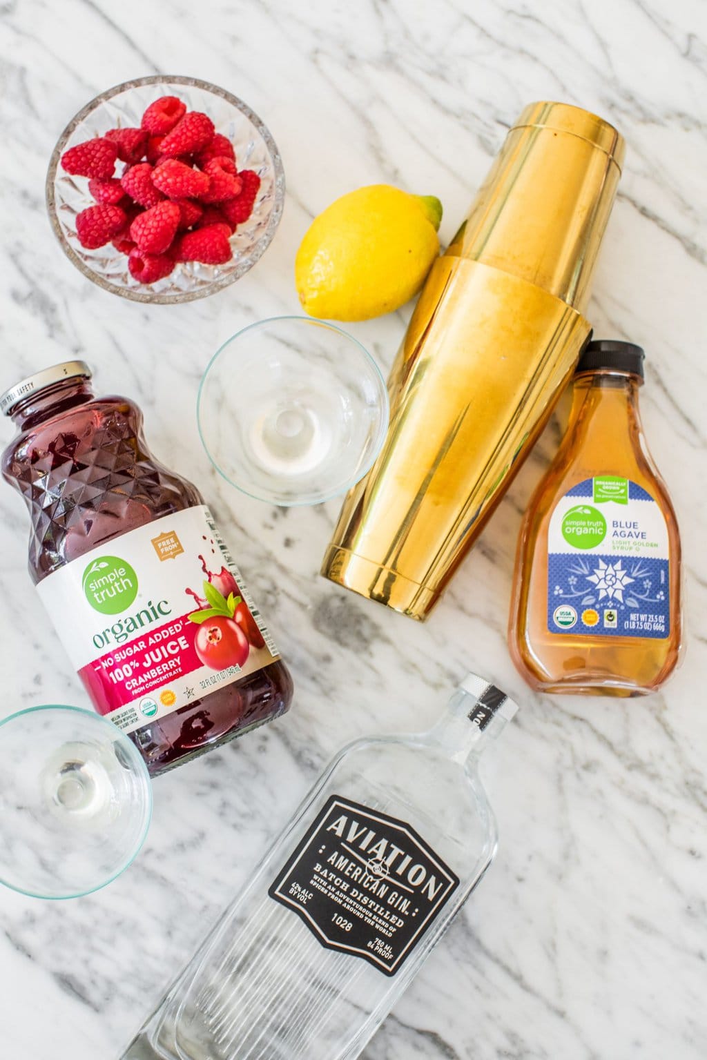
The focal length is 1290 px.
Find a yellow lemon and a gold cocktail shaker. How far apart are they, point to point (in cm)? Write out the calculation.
Yellow lemon: pixel (366, 253), depth ≈ 69.7 cm
Gold cocktail shaker: pixel (482, 357), depth ≈ 70.1 cm
Offset across the image ≈ 8.4 cm
Depth offset = 70.1 − 69.7 = 0.4 cm
Distance = √(offset across the image² + depth offset²) = √(8.4² + 0.4²) = 8.4 cm
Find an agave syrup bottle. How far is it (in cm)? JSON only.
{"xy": [598, 547], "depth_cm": 71.3}
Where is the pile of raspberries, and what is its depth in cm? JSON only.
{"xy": [163, 191], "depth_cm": 68.2}
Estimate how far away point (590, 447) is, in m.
0.73
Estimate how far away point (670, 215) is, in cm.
77.0
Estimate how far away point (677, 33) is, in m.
0.77
